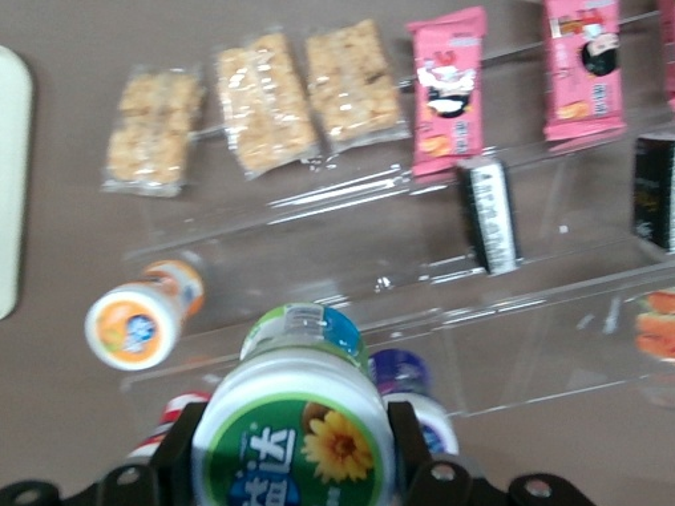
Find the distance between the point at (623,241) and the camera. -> 47.4 cm.
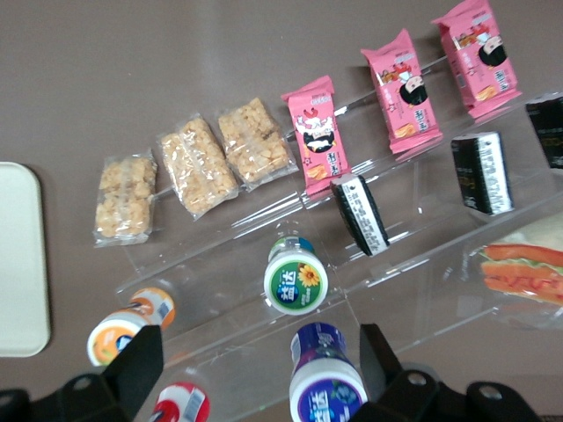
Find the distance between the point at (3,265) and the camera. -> 45.7 cm.
